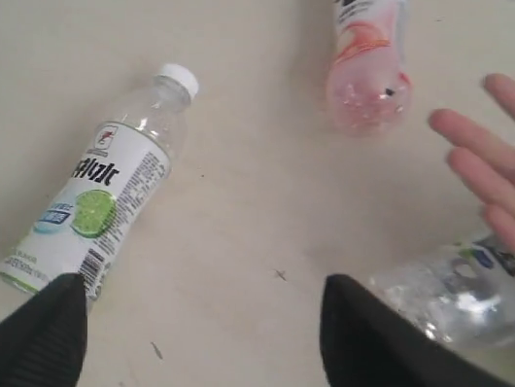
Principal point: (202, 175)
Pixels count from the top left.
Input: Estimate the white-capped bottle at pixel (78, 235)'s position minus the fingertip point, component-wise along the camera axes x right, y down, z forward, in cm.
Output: [-8.4, 0.9, 20.5]
